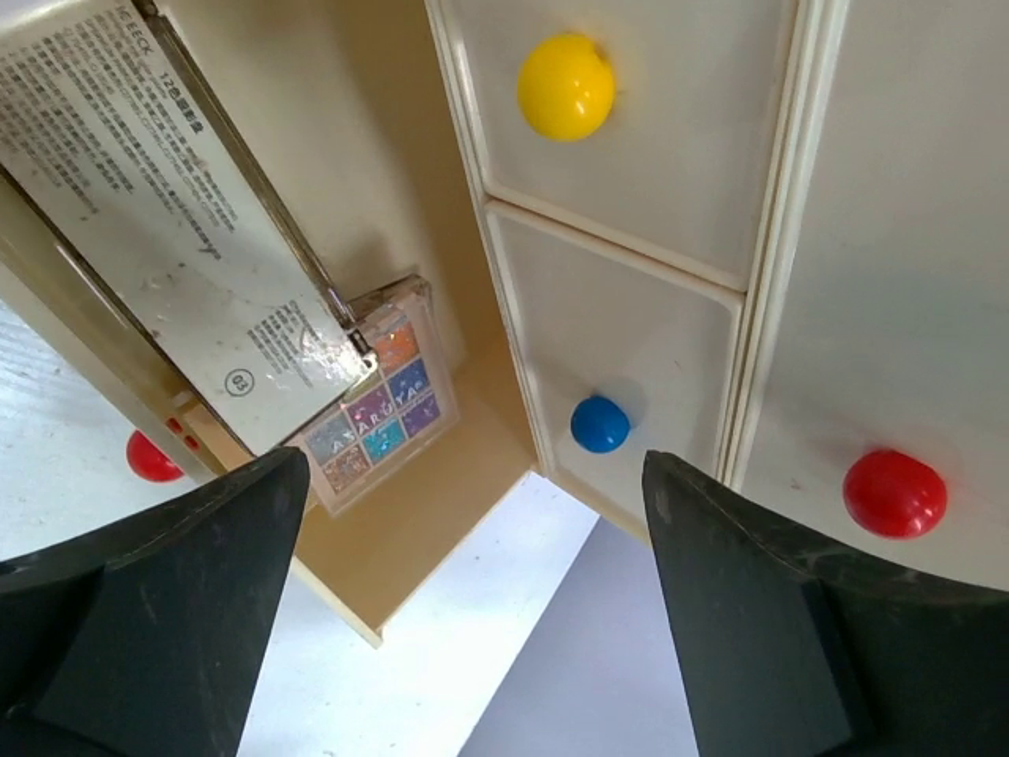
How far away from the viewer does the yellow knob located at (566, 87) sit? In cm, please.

11.5 cm

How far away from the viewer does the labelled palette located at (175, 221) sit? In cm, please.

16.2 cm

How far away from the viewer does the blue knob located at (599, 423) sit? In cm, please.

19.9 cm

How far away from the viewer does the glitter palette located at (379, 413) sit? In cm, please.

24.9 cm

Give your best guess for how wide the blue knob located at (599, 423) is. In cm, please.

1.9 cm

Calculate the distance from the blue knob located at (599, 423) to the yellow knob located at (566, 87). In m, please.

0.110 m

